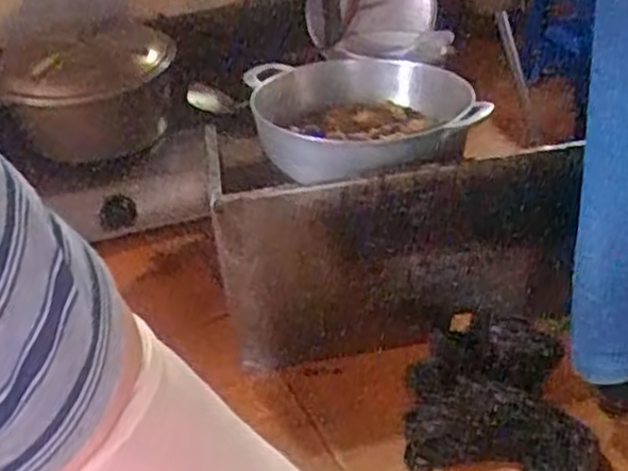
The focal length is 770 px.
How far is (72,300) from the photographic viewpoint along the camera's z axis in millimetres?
232

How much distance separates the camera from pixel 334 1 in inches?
77.61

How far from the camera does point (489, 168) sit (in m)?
1.027

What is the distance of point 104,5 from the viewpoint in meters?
1.529

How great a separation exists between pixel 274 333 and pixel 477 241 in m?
0.331

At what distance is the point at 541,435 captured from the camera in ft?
3.244

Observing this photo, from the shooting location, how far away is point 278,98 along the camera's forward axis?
132.6cm

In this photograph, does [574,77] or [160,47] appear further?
[574,77]

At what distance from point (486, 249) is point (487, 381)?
0.182m

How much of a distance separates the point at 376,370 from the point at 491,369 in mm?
160

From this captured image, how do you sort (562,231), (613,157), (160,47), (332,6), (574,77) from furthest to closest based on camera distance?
(332,6) > (574,77) > (160,47) > (562,231) > (613,157)

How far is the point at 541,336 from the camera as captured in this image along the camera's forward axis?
113.7 centimetres

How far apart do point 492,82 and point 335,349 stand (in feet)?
3.183

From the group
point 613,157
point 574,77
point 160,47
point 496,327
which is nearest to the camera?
point 613,157

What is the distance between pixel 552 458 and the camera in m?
0.962

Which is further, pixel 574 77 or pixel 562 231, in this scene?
pixel 574 77

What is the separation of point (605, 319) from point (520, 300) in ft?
0.491

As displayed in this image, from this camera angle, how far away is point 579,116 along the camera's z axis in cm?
170.7

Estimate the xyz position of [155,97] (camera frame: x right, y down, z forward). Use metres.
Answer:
(-0.310, -0.271, 1.525)

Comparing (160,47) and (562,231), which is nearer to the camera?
(562,231)

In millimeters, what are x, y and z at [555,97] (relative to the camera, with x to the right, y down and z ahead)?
(547, -313, 1732)

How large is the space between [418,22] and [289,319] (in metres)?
1.199

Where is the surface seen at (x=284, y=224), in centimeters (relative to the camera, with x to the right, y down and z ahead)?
(-3.9, -1.4, 103.5)
